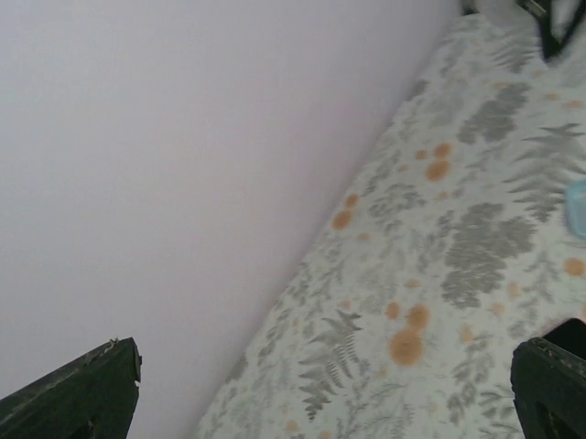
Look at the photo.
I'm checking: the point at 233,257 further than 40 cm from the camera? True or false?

true

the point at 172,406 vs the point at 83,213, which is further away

point at 172,406

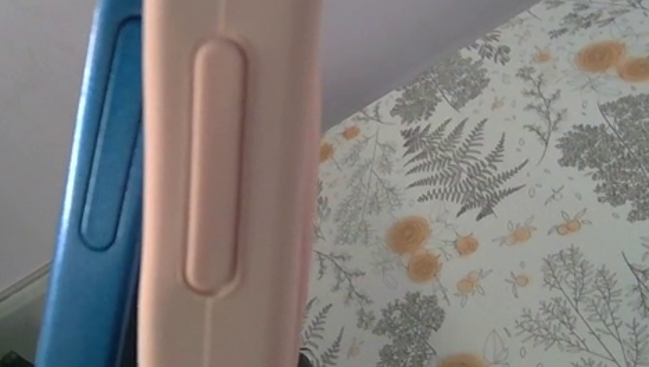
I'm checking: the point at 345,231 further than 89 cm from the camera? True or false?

false

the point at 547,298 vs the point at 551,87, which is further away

point at 551,87

